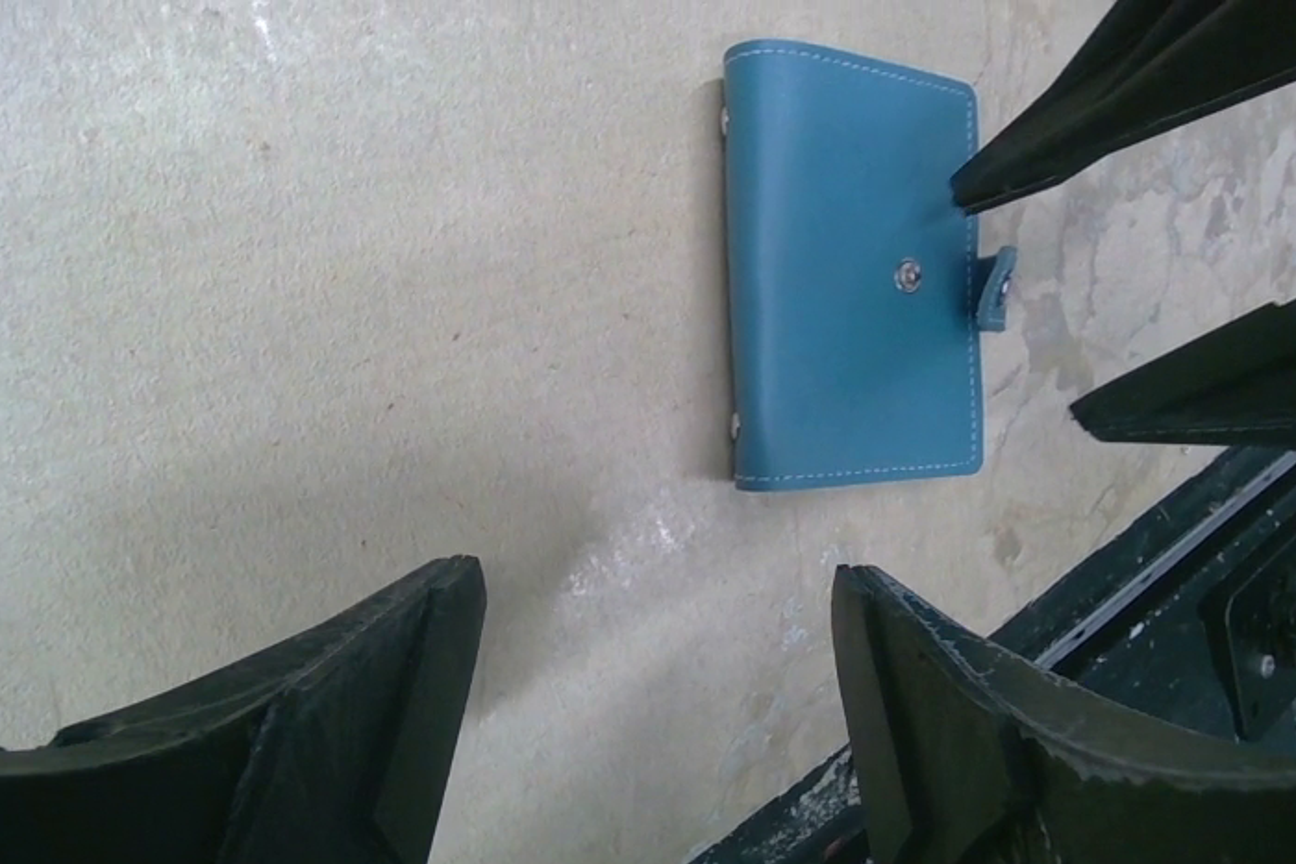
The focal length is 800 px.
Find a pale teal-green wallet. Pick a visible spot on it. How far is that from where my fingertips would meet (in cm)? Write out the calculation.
Where the fingertips would meet: pixel (655, 580), depth ~ 14.8 cm
Pale teal-green wallet: pixel (867, 295), depth ~ 19.9 cm
Ahead = object depth - fingertip depth = 19.9 - 14.8 = 5.1 cm
Right of the fingertips ~ 5.0 cm
Down from the fingertips ~ -6.2 cm
Straight-line distance = sqrt(ahead**2 + right**2 + down**2) = sqrt(5.1**2 + 5.0**2 + (-6.2)**2) = 9.5 cm
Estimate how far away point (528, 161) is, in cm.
17.4
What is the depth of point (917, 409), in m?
0.206
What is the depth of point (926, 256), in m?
0.207
